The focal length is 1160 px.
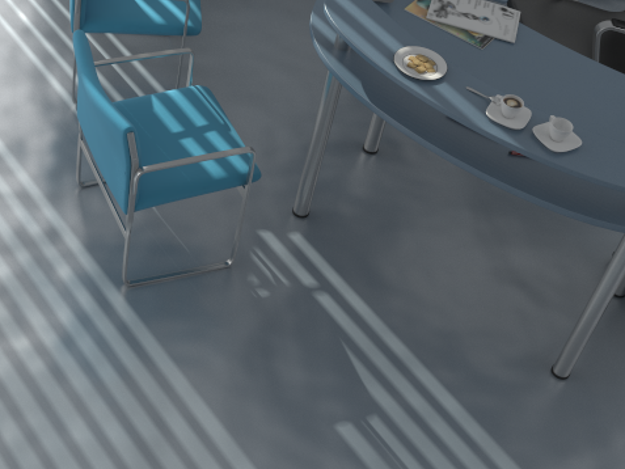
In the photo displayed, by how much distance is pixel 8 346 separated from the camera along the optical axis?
3.57 m

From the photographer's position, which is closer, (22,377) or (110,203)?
(22,377)

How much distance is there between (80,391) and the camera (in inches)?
138

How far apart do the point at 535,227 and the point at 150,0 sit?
65.8 inches

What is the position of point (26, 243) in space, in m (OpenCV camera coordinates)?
(-0.97, 0.03, 3.88)

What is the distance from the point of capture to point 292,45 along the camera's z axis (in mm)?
4942

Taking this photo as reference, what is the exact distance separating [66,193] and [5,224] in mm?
264

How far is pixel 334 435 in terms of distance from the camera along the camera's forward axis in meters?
3.59

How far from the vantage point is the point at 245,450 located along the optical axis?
11.4 feet

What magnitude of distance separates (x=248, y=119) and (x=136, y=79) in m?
0.48

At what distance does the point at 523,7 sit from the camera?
464 centimetres

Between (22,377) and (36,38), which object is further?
(36,38)

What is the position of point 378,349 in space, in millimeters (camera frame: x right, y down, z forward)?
(212, 375, 3859)

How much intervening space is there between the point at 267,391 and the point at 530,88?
126 cm

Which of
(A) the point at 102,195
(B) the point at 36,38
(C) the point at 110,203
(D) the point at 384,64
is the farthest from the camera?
(B) the point at 36,38

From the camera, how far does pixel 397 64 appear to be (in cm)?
342

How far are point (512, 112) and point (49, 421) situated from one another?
5.32 feet

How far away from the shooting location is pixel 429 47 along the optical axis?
11.6 feet

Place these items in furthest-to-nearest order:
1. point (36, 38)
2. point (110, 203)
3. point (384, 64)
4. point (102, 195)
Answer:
point (36, 38) > point (102, 195) > point (110, 203) > point (384, 64)

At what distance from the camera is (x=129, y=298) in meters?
3.80

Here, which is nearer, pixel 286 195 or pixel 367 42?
pixel 367 42

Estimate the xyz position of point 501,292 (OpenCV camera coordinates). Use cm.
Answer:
(66, 20, 415)

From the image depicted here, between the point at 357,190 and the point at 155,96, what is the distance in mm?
892
